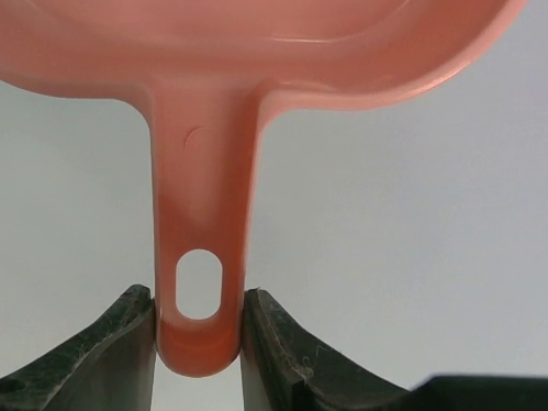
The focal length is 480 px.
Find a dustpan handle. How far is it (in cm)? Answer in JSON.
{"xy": [201, 119], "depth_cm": 11.5}
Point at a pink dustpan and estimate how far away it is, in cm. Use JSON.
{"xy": [224, 45], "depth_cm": 12.3}
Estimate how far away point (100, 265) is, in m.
0.262
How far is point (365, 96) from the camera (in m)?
0.109
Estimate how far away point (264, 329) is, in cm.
10.1
